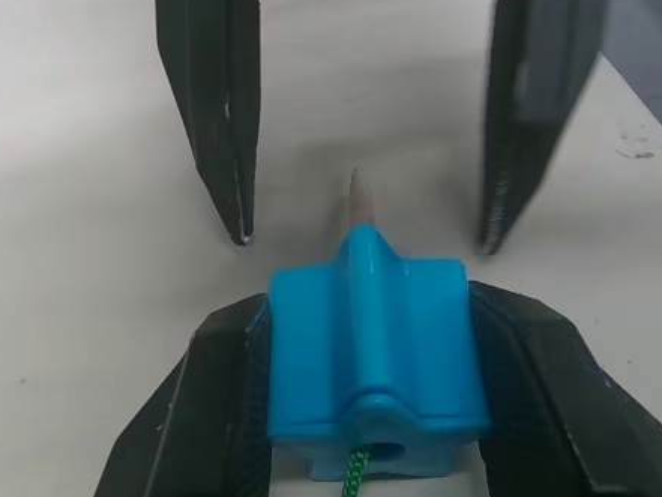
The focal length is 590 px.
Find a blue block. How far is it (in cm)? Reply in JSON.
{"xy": [376, 353], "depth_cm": 7.6}
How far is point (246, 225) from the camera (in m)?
0.119
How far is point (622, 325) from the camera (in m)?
0.106
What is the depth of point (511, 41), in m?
0.100
